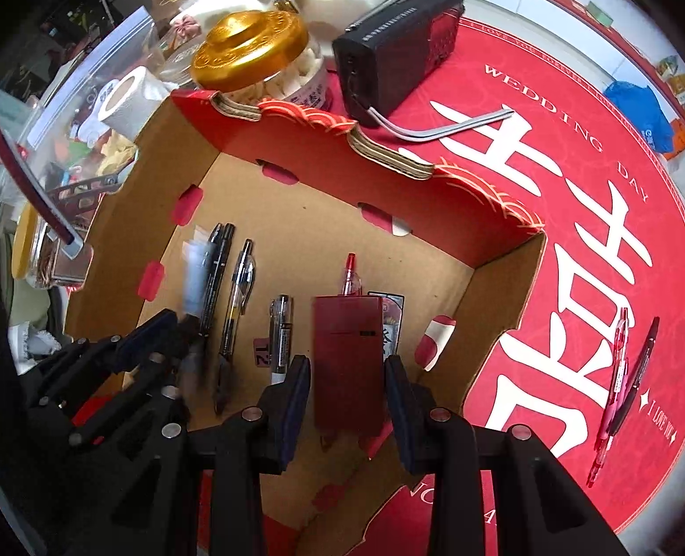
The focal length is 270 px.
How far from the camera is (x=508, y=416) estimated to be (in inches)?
6.15

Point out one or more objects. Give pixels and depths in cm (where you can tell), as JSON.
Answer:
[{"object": "red wedding mat", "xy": [586, 190]}, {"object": "dark red flat case", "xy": [348, 362], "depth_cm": 11.4}, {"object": "black radio", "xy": [397, 49]}, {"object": "open cardboard box", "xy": [484, 295], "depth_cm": 13.1}, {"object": "gold lid", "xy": [251, 49]}, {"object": "blurred light blue pen", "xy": [194, 282], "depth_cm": 18.9}]

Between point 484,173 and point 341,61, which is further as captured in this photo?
point 484,173

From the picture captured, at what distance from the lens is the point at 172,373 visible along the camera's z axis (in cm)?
11.2

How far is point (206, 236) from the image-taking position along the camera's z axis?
20.3cm

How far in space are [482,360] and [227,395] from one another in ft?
0.58

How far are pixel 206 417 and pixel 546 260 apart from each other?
30.0 centimetres

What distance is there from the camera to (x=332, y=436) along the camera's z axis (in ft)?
0.55

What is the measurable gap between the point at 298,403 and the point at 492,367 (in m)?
0.14

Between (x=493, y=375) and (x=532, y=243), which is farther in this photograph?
(x=493, y=375)

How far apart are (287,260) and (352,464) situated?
15.7cm

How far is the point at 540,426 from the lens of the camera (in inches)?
5.88

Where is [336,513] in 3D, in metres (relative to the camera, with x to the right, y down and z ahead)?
(-0.005, 0.163, 0.137)

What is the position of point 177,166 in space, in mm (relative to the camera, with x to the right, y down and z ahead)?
(-133, -91, 178)

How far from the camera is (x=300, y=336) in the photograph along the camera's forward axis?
18.1 centimetres

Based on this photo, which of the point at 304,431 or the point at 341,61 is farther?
the point at 304,431

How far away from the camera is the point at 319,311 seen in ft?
0.38

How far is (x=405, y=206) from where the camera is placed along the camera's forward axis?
0.478 ft
